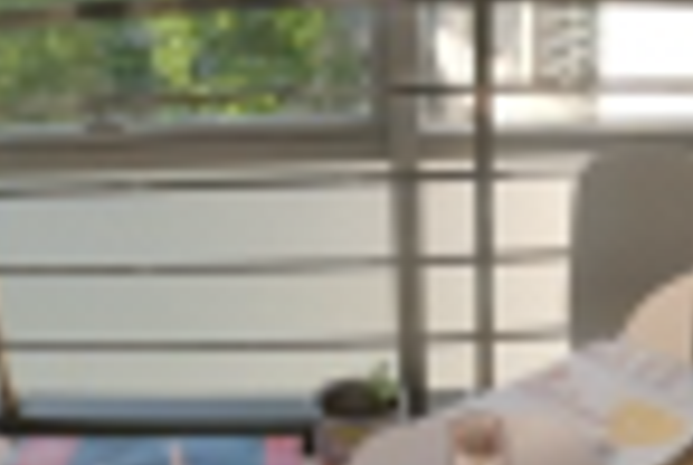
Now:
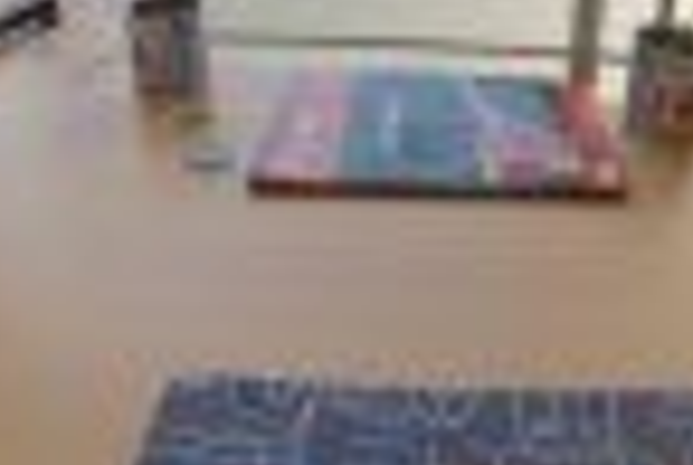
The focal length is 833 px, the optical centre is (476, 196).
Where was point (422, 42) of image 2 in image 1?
[248, 341]
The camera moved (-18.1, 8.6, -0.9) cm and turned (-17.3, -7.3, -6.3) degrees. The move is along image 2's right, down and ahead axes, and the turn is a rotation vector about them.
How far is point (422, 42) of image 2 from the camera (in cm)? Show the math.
Same point in image 1: (248, 341)
Lens distortion: too large to triangulate
Depth by eye ≈ 215.5 cm
